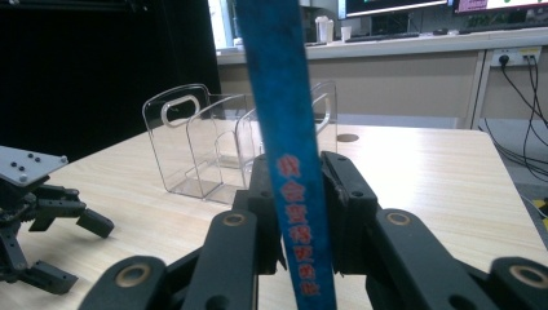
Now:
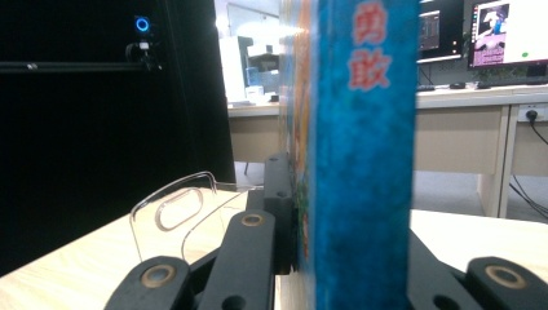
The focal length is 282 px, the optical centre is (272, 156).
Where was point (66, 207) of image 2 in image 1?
[64, 147]
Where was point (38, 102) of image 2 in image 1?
[24, 41]
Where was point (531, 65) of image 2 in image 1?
[512, 11]
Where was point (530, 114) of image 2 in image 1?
[503, 58]
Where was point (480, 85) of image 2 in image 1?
[461, 31]
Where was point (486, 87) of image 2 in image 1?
[467, 32]
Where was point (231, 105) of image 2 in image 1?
[220, 52]
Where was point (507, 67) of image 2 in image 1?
[490, 14]
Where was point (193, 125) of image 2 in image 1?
[182, 71]
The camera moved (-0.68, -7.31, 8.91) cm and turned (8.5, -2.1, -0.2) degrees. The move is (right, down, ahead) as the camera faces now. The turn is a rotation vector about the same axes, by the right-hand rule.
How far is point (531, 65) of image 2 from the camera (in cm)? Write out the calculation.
Match in image 1: (512, 11)
Lens distortion: small
With the camera's turn undone = (512, 11) rotated by (-8.5, 2.1, 0.2) degrees = (515, 58)
Shift in x = 515 - 531 = -16 px
Pixels from centre = 515 - 272 = 243 px
Depth = (focal length * move right - pixels from centre * move ahead) / shift = (282 * (-0.68) - 243 * 8.91) / (-16) = (-191.76 - 2165.13) / (-16) = -2356.89 / (-16) = 147.3 cm
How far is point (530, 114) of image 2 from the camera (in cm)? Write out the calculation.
Match in image 1: (503, 58)
Lens distortion: small
With the camera's turn undone = (503, 58) rotated by (-8.5, 2.1, 0.2) degrees = (511, 101)
Shift in x = 511 - 530 = -19 px
Pixels from centre = 511 - 272 = 239 px
Depth = (focal length * move right - pixels from centre * move ahead) / shift = (282 * (-0.68) - 239 * 8.91) / (-19) = (-191.76 - 2129.49) / (-19) = -2321.25 / (-19) = 122.2 cm
